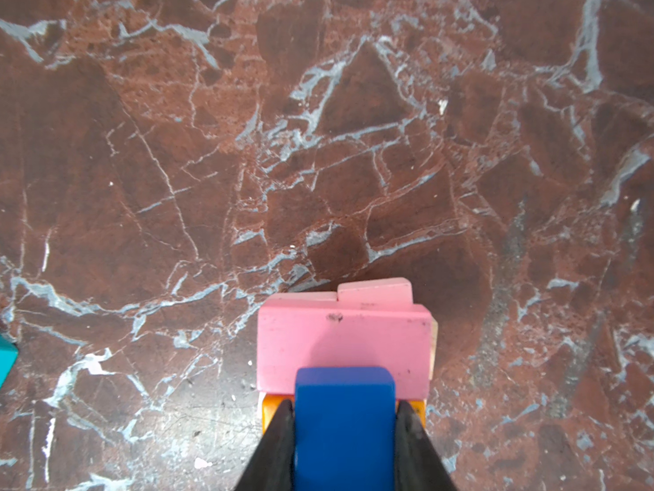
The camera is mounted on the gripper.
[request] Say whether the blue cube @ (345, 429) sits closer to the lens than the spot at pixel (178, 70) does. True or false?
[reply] True
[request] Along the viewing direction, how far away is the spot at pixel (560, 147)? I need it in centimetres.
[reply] The camera is 14 cm from the spot at pixel (560, 147).
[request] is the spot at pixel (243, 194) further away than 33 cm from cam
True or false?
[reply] False
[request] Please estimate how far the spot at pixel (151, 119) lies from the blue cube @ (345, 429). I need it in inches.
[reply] approx 6 in
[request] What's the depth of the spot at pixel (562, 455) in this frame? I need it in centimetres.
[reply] 14 cm.
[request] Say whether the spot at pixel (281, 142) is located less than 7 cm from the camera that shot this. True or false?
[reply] False
